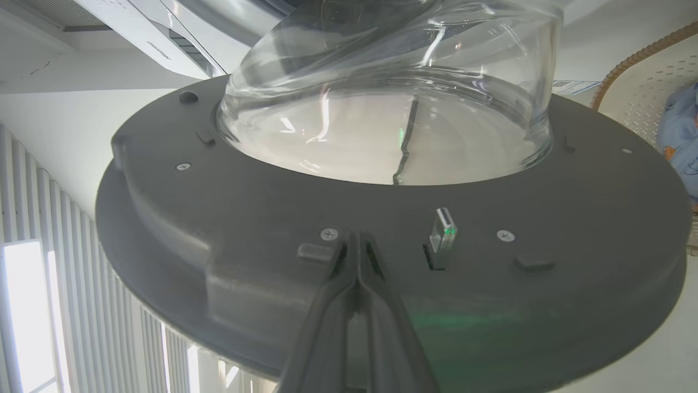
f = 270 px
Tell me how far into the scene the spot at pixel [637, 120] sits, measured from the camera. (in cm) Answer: 34 cm
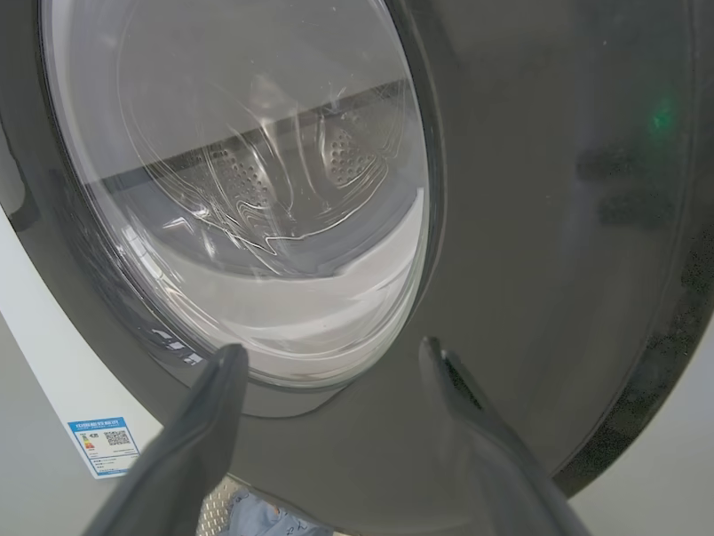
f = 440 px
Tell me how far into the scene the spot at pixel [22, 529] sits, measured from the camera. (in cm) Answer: 52 cm
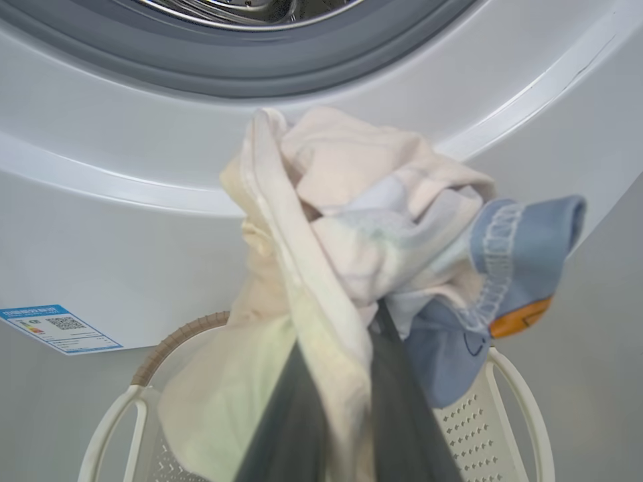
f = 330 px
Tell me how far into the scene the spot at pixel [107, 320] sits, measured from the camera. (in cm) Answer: 34 cm
